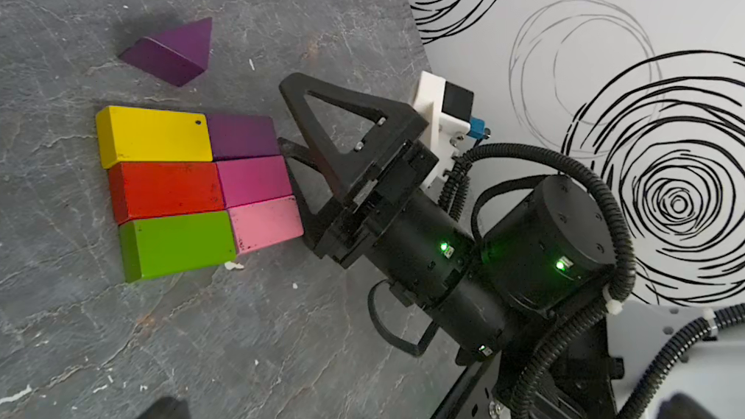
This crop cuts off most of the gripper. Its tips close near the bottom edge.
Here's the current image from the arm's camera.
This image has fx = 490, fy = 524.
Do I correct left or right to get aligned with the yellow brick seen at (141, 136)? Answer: left
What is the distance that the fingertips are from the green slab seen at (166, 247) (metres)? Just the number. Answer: 0.225
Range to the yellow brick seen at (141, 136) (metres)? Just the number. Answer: 0.281
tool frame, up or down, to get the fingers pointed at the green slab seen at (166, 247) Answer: down
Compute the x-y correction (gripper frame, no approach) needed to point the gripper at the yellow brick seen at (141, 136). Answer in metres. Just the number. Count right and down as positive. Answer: [-0.157, 0.038]
